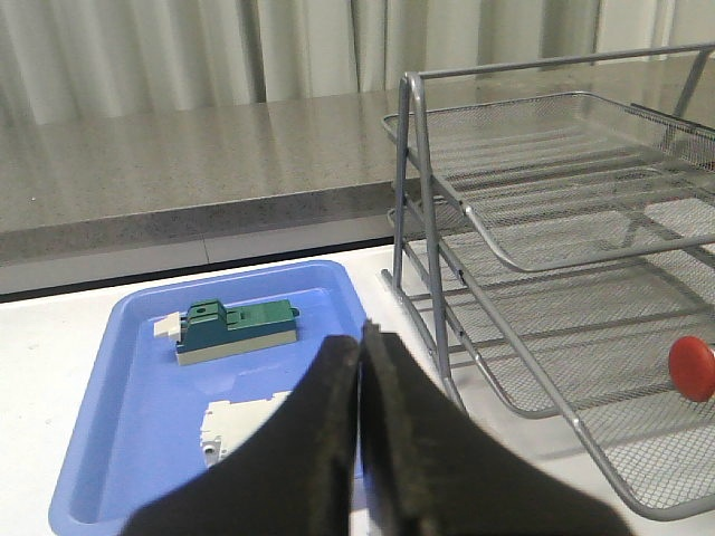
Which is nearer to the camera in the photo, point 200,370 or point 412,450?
point 412,450

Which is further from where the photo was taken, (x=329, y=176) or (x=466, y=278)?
(x=329, y=176)

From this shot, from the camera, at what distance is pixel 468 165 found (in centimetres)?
56.4

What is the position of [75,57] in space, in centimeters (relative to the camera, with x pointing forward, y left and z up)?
(116.2, 59.5, 39.1)

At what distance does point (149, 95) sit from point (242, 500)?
4.311ft

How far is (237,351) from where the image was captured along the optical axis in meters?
0.56

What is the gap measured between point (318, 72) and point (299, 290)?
2.431 ft

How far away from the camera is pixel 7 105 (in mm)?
1180

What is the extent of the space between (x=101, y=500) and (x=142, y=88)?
1022 mm

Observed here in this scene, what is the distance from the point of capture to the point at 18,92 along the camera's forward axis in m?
1.17

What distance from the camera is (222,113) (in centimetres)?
118.5

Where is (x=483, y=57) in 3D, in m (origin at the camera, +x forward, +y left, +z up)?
(1.335, -0.302, 0.450)

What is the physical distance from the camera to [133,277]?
2.364 feet

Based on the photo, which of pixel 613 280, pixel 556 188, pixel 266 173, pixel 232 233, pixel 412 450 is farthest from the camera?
pixel 266 173

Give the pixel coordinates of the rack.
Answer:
[423,201]

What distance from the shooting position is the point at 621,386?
46.3cm

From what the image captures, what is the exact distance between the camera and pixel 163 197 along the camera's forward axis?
725 millimetres

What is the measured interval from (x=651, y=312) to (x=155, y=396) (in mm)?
484
